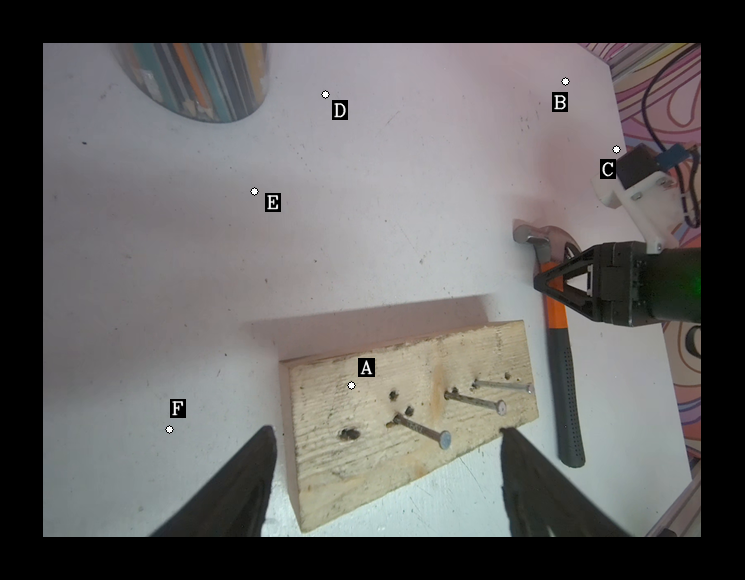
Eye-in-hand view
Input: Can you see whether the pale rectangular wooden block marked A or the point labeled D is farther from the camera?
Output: point labeled D
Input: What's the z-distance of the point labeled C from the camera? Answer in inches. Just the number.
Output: 18.5
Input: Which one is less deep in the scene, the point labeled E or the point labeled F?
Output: point labeled F
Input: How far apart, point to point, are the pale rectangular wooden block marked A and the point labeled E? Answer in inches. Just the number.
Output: 5.4
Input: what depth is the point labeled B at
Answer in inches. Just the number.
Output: 16.5
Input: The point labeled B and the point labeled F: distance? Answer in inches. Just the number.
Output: 24.5
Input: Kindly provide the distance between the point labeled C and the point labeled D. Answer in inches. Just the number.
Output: 21.4
